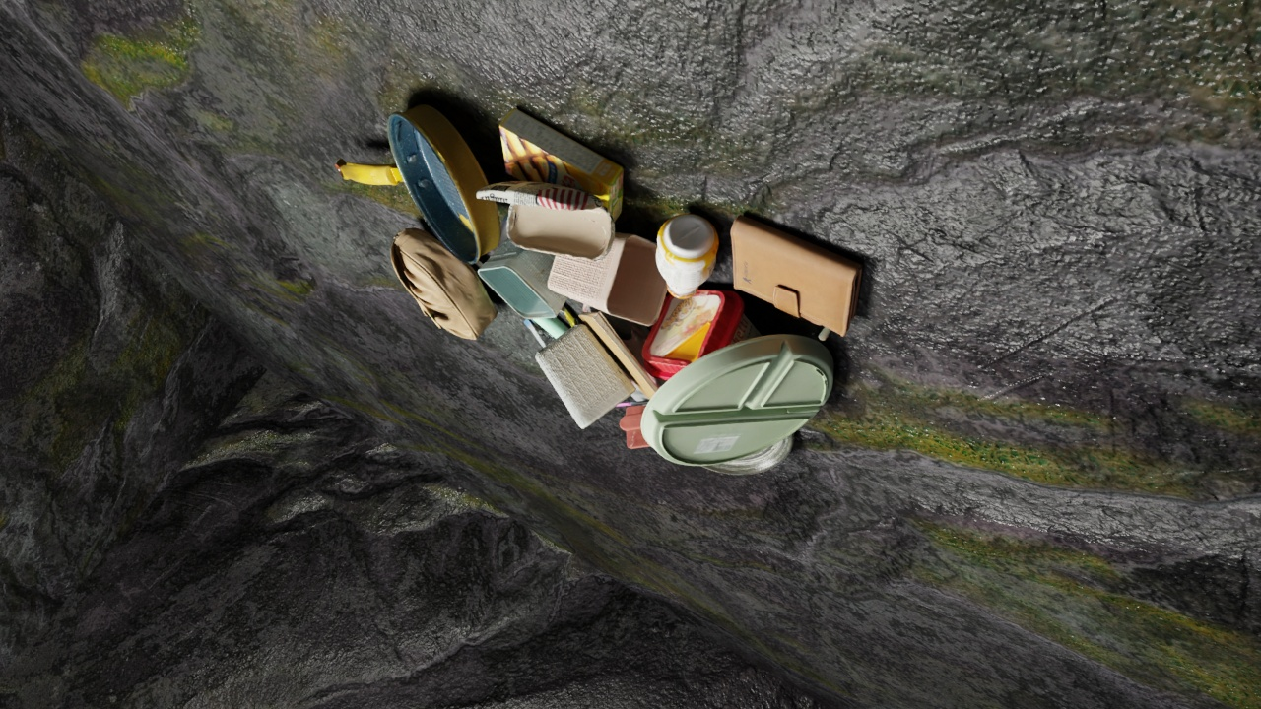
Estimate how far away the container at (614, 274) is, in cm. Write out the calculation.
Edge pixels: (555, 255), (666, 292)
Actual size ~ 13.3 cm
Size in pixels = sqrt((666 - 555)**2 + (292 - 255)**2) = 117 px
Focal length ~ 900 px
Depth = focal length * actual size / size in pixels = 900 * 13.3 / 117 = 102.3 cm
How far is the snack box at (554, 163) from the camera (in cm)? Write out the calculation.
Edge pixels: (499, 132), (623, 201)
Actual size ~ 15.3 cm
Size in pixels = sqrt((623 - 499)**2 + (201 - 132)**2) = 142 px
Depth = focal length * actual size / size in pixels = 900 * 15.3 / 142 = 97.0 cm
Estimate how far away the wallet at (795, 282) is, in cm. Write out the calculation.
Edge pixels: (731, 248), (856, 301)
Actual size ~ 13.5 cm
Size in pixels = sqrt((856 - 731)**2 + (301 - 248)**2) = 136 px
Depth = focal length * actual size / size in pixels = 900 * 13.5 / 136 = 89.3 cm
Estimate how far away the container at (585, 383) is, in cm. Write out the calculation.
Edge pixels: (557, 338), (610, 411)
Actual size ~ 12.0 cm
Size in pixels = sqrt((610 - 557)**2 + (411 - 338)**2) = 90 px
Depth = focal length * actual size / size in pixels = 900 * 12.0 / 90 = 120.0 cm
